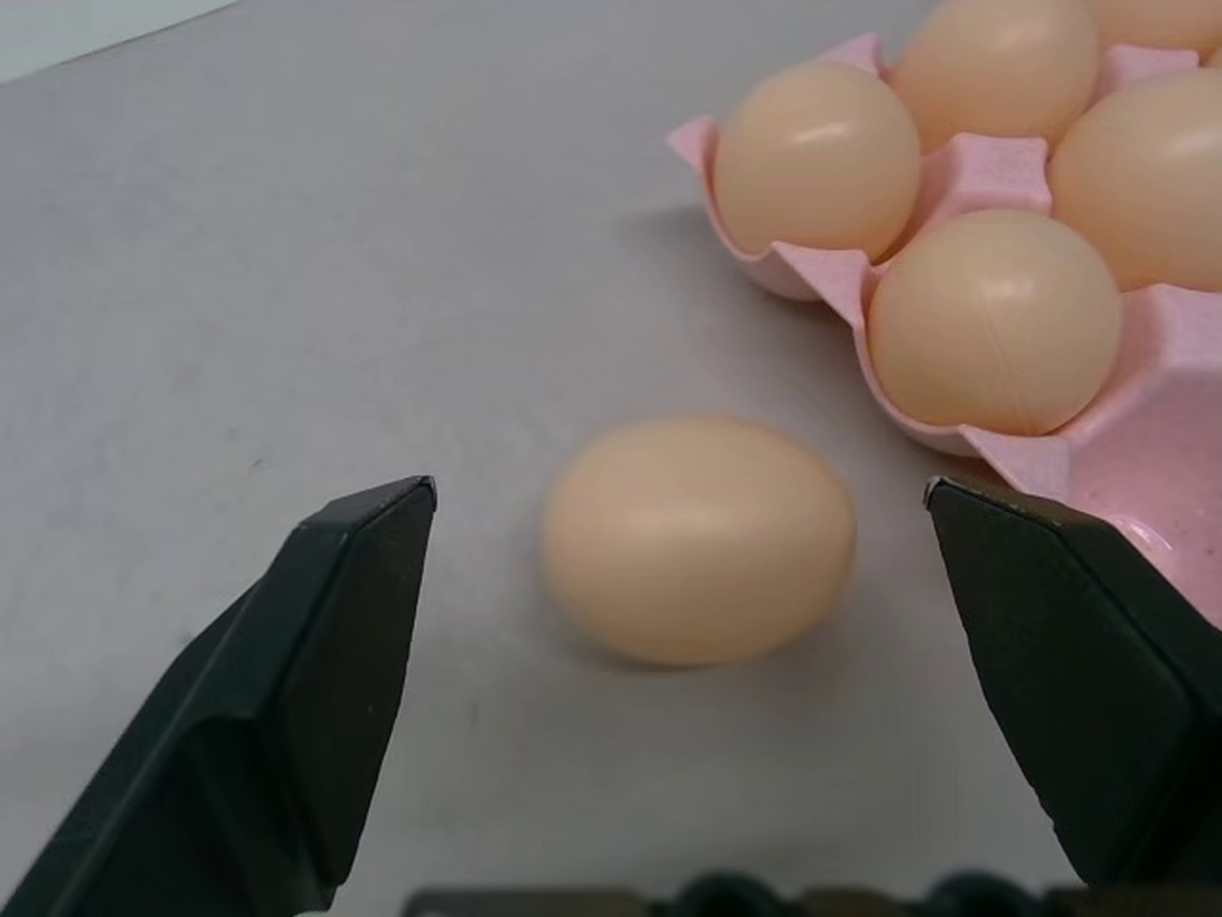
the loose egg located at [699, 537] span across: 4.5 centimetres
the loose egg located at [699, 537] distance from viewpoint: 9.9 centimetres
